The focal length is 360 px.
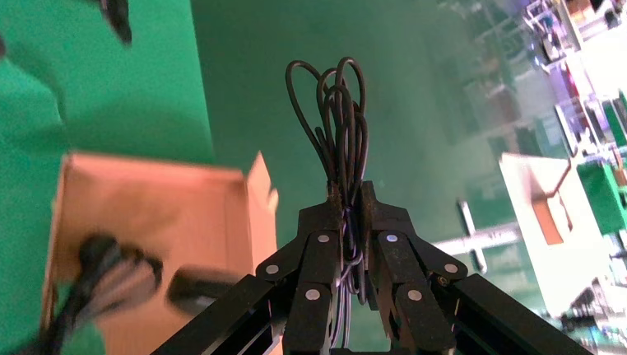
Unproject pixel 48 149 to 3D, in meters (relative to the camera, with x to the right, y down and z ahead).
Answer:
(-0.258, -0.027, 0.356)

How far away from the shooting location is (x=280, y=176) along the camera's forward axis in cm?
137.8

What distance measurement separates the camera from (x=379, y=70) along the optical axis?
6.666 feet

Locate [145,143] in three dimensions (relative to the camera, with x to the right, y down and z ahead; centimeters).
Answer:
(-19.4, -3.9, 42.2)

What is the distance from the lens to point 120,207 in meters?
0.378

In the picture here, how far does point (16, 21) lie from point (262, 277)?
432 mm

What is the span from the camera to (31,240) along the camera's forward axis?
0.326 metres

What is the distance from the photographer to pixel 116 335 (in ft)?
1.115

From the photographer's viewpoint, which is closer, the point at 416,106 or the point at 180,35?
the point at 180,35

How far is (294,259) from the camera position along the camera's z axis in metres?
0.107

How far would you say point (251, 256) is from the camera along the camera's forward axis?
438mm

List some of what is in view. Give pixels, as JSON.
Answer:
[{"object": "mouse", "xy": [201, 285]}]

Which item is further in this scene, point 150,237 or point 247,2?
point 247,2

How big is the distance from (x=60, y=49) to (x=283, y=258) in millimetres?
414

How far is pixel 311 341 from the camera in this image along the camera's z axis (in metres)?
0.077

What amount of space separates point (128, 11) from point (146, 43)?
43 mm

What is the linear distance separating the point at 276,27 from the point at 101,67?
1275 millimetres

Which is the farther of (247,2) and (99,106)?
(247,2)
